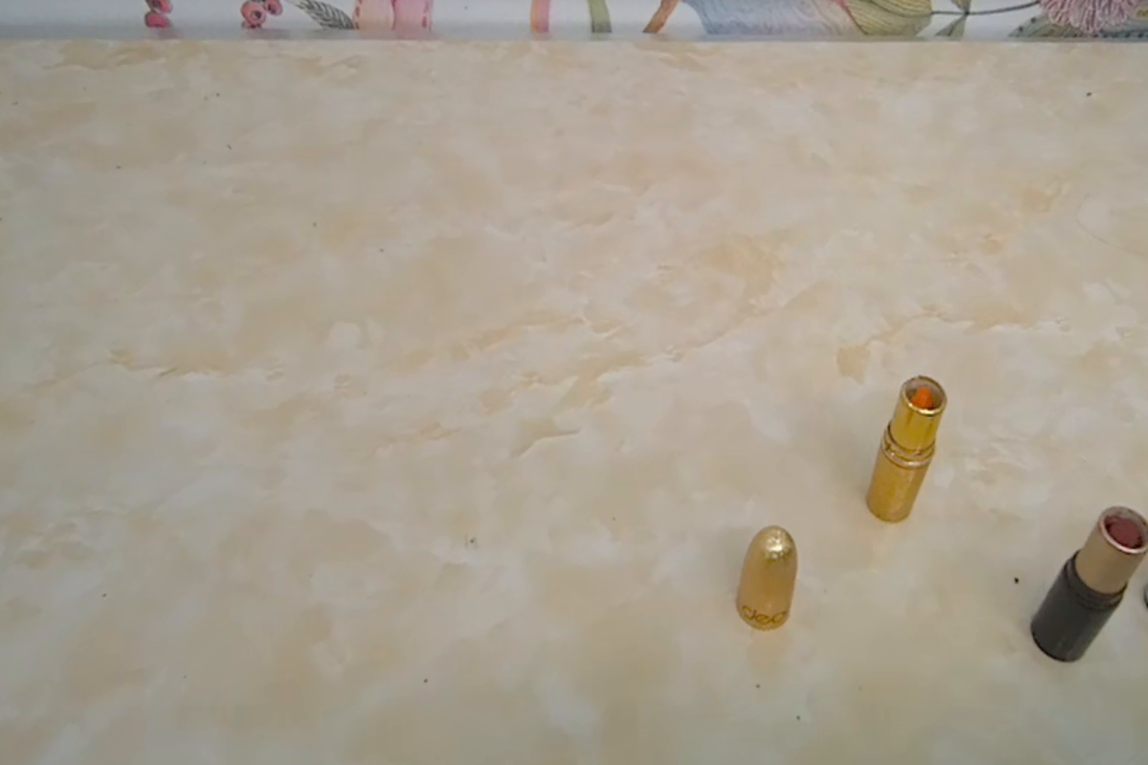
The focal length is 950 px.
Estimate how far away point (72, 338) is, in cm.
38.8
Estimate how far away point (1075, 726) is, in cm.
31.6
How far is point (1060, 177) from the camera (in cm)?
51.8
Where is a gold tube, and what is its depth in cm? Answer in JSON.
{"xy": [918, 404], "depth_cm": 33.3}
